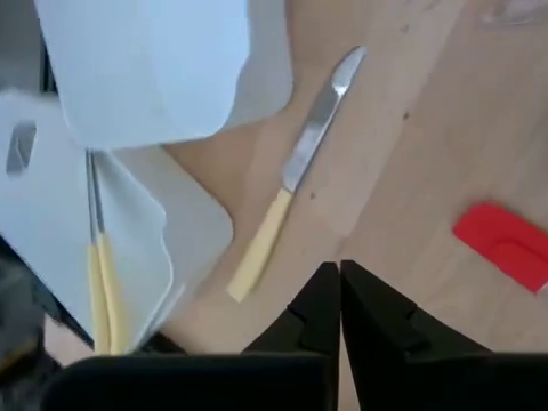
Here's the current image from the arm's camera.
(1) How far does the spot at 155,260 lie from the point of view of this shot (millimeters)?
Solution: 269 mm
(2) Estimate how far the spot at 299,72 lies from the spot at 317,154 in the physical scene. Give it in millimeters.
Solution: 57 mm
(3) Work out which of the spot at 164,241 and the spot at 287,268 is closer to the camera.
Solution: the spot at 164,241
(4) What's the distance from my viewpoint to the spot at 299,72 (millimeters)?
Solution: 251 mm
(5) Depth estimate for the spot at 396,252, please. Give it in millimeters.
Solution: 254 mm
